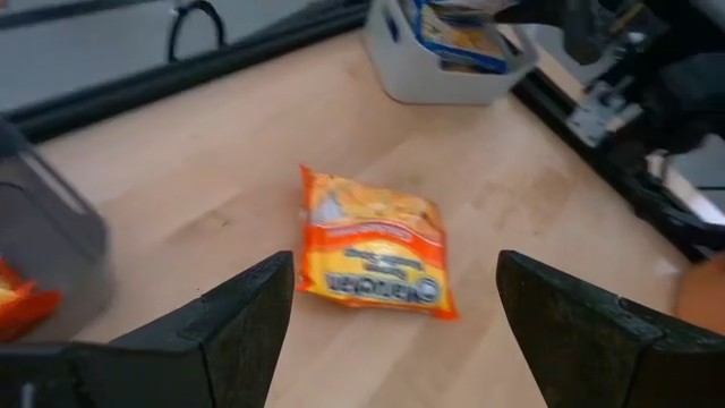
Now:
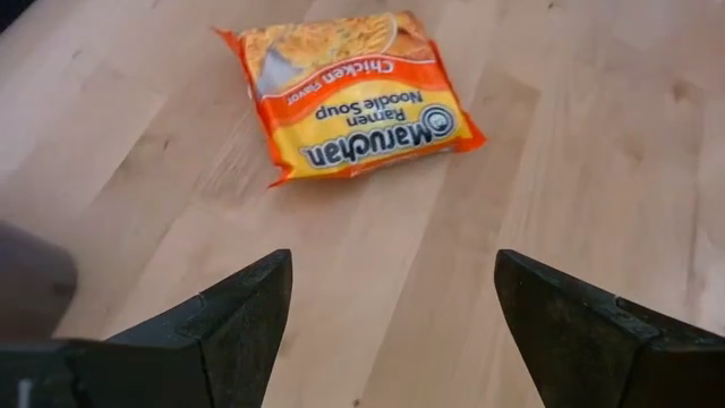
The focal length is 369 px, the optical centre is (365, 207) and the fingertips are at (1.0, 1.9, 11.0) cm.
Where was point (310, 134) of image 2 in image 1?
[335, 264]
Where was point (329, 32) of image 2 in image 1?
[376, 196]
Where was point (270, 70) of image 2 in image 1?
[324, 206]
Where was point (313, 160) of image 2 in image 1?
[329, 284]
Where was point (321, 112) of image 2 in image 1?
[348, 251]
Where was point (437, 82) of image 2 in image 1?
[437, 261]
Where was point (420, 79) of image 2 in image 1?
[426, 255]
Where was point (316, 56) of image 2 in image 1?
[361, 209]
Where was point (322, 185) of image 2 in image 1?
[326, 305]
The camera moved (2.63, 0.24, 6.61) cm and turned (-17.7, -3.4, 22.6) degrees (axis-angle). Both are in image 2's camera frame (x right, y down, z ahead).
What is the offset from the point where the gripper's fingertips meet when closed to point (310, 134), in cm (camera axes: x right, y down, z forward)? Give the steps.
In image 1: (335, 264)
Lens distortion: small
Without the rotation = (335, 264) rotated by (17.7, 3.4, -22.6) degrees = (358, 155)
Shift in x = 358 - 310 = 48 px
Pixels from centre = 358 - 365 = -7 px
Depth = (focal length * move right - pixels from centre * move ahead) / shift = (369 * 2.63 - (-7) * 6.61) / 48 = (970.47 - (-46.27)) / 48 = 1016.74 / 48 = 21.2 cm
Right of the camera = (x - centre x) * depth / focal length = (310 - 365) * 21.2 / 369 = -3.2 cm
Down from the camera = (y - centre y) * depth / focal length = (134 - 207) * 21.2 / 369 = -4.2 cm
From the fingertips = (right, down, depth) - fingertips = (-3.2, -4.2, 21.2) - (1.0, 1.9, 11.0) = (-4.2, -6.1, 10.2) cm
Between the fingers? no
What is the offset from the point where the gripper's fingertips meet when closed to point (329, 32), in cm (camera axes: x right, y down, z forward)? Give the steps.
In image 1: (376, 196)
Lens distortion: small
Without the rotation = (376, 196) rotated by (17.7, 3.4, -22.6) degrees = (370, 72)
Shift in x = 370 - 329 = 41 px
Pixels from centre = 370 - 365 = 5 px
Depth = (focal length * move right - pixels from centre * move ahead) / shift = (369 * 2.63 - 5 * 6.61) / 41 = (970.47 - 33.05) / 41 = 937.42 / 41 = 22.9 cm
Right of the camera ~ -2.3 cm
Down from the camera ~ -11.0 cm
From the fingertips = (right, down, depth) - fingertips = (-2.3, -11.0, 22.9) - (1.0, 1.9, 11.0) = (-3.3, -12.9, 11.9) cm
Between the fingers? no
